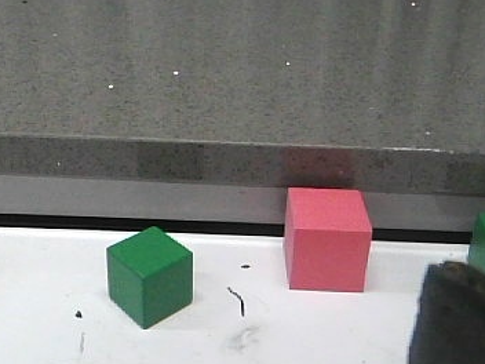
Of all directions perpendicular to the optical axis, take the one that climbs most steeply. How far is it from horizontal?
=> 59 deg
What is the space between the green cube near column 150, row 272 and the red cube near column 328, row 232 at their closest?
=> 0.079 m
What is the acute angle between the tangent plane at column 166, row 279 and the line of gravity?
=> 2 deg
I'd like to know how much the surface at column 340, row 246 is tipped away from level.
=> 90 deg
